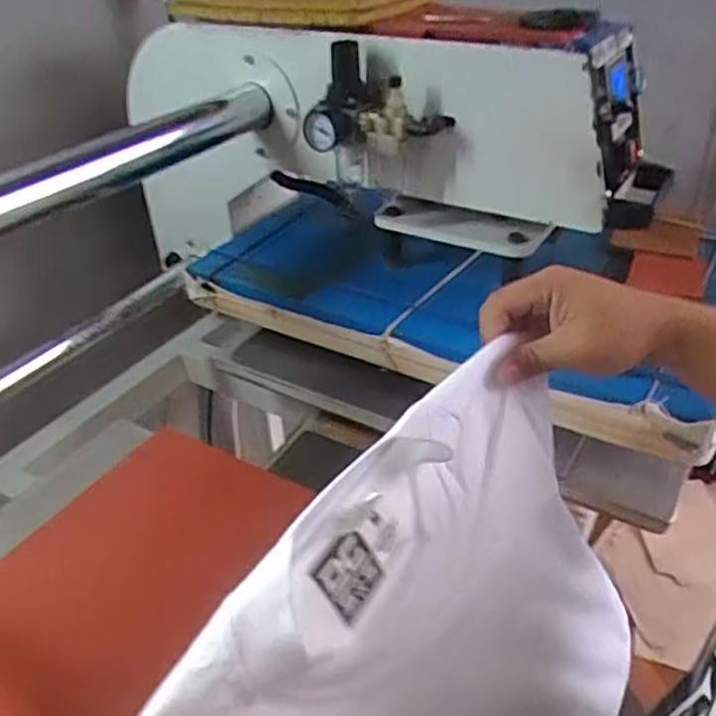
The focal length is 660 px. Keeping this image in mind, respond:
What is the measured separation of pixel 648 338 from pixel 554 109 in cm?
32.9

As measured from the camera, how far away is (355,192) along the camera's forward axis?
0.74 m

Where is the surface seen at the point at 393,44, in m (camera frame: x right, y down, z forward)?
(0.034, -0.303, 0.638)

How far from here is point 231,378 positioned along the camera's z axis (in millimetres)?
940

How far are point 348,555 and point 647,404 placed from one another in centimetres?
35.6

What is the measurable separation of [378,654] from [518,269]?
0.48 metres

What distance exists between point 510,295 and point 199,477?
0.38 meters

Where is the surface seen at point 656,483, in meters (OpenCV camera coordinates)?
(0.301, 0.126, 0.666)

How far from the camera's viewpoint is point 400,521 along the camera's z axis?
1.179 ft

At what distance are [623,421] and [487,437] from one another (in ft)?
0.75

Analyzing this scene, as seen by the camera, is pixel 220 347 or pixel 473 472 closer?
pixel 473 472

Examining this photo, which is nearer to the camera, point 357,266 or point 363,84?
point 363,84

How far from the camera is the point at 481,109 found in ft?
2.17

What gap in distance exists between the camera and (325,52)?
87.9 cm

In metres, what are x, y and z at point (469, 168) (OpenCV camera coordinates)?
(0.117, -0.199, 0.692)

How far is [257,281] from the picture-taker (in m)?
0.78

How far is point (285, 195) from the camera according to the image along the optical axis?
95.2cm

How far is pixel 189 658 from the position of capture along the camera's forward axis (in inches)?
9.55

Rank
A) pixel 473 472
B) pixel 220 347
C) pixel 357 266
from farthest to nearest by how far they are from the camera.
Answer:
1. pixel 220 347
2. pixel 357 266
3. pixel 473 472

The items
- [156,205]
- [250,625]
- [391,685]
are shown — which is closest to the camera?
[250,625]

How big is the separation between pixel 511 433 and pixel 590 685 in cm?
20.4

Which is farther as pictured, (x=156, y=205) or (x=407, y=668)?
(x=156, y=205)

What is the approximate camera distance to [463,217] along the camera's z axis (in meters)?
0.72
